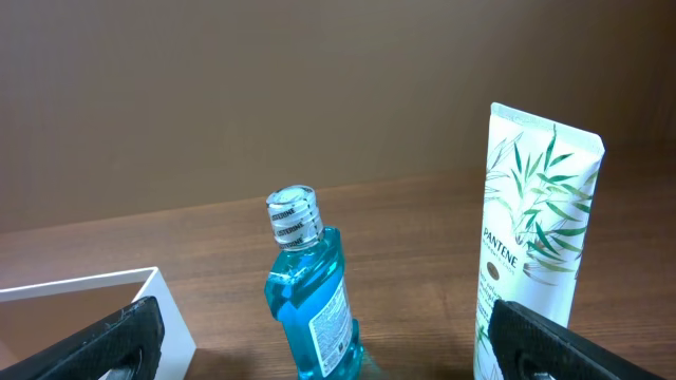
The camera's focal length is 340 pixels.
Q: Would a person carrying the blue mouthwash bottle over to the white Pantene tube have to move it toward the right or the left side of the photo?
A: Right
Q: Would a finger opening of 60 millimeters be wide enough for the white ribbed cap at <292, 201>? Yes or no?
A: Yes
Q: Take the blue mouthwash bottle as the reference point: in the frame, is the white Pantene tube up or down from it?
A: Up
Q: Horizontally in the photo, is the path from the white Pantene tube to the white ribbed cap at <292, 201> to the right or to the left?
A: Left
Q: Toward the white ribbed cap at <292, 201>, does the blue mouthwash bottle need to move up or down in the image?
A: Up
